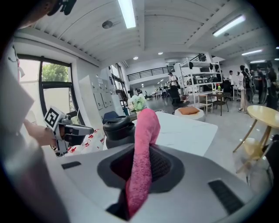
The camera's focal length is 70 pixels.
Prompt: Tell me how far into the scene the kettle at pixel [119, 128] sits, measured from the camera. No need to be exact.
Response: ~0.2 metres

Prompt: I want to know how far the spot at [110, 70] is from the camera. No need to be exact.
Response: ~3.3 metres

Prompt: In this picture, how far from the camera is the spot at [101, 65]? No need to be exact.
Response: ~2.3 metres

